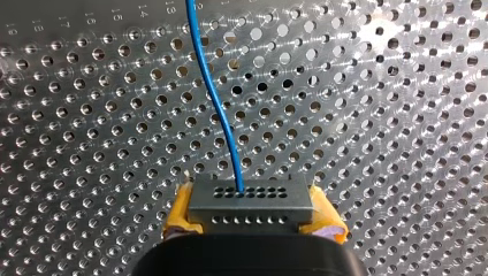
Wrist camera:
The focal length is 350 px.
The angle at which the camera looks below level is 74°.
